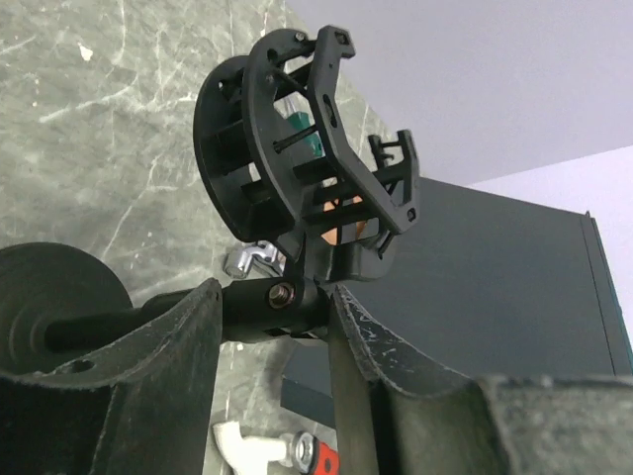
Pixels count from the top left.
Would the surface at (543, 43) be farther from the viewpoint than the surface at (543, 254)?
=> Yes.
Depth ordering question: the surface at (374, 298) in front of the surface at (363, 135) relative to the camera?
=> Yes.
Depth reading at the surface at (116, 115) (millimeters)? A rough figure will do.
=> 306 mm.
